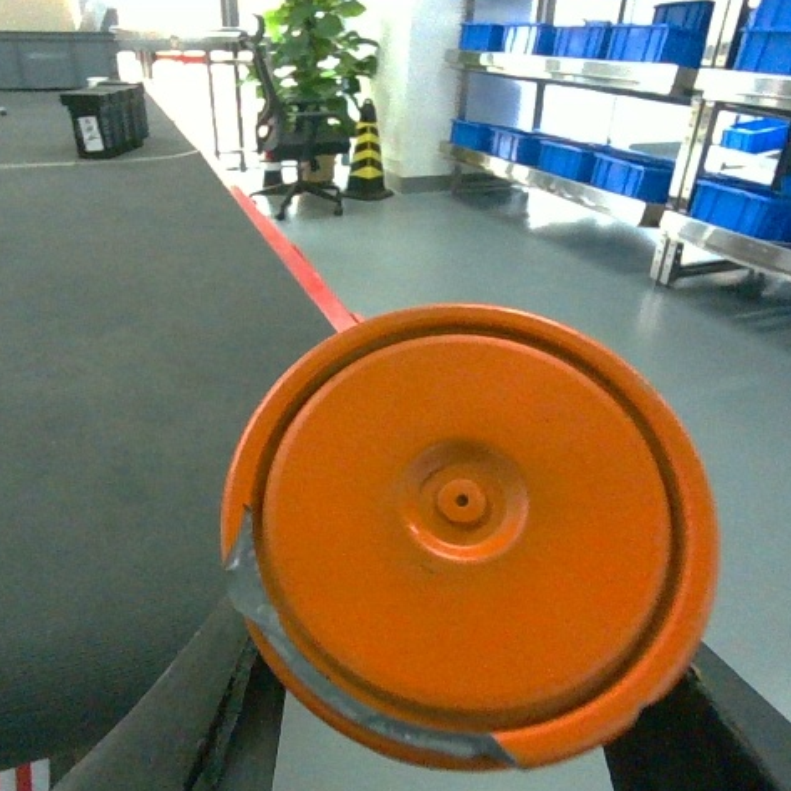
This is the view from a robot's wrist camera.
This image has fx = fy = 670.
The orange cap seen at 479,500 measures 0.049 m across.
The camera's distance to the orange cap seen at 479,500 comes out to 0.067 m.
